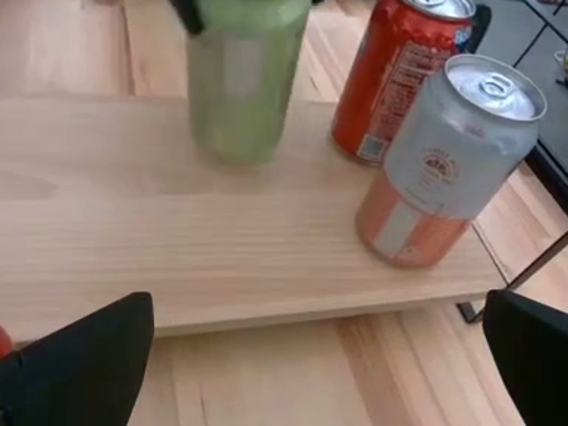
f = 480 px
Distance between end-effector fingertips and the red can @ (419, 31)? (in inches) Estimated at 9.4 inches.
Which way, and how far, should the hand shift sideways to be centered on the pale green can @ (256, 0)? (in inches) 0.9 inches to the left, more or less.
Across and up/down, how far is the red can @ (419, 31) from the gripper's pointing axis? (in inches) Shift 2.9 inches to the right and 2.6 inches up.
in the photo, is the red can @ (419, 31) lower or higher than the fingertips The red can @ (419, 31) is higher in the photo.
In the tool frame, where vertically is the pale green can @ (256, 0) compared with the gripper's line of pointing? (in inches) Looks like 3.0 inches up.
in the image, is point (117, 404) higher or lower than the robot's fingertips Point (117, 404) is lower in the image.
